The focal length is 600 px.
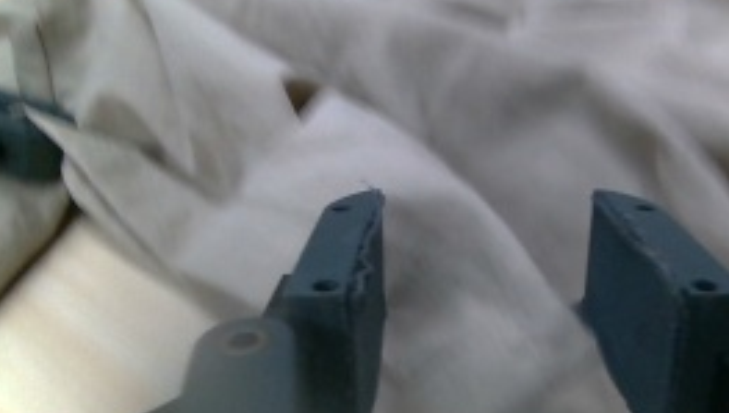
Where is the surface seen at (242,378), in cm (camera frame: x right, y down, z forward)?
(-1.2, 1.8, 6.4)

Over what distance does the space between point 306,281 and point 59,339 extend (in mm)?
185

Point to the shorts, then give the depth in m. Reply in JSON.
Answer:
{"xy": [625, 78], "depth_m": 0.189}

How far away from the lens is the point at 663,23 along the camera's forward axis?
207 millimetres

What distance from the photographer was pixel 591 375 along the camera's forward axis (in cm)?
13.3

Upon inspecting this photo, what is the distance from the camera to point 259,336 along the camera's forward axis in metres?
0.07

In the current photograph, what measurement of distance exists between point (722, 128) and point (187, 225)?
18.2 centimetres

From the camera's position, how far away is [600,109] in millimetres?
188

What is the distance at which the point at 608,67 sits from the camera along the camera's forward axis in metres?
0.19

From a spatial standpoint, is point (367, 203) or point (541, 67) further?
point (541, 67)

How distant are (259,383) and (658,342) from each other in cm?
5.0

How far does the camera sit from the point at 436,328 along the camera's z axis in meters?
0.16

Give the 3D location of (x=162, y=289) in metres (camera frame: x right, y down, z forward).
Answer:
(-0.072, 0.030, 0.227)

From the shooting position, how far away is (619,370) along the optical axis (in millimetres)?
87

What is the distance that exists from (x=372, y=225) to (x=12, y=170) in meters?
0.19

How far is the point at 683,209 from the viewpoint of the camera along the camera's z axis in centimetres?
16.5

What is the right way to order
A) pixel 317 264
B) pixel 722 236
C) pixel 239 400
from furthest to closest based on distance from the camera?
pixel 722 236 > pixel 317 264 > pixel 239 400

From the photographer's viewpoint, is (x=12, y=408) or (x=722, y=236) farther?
(x=12, y=408)
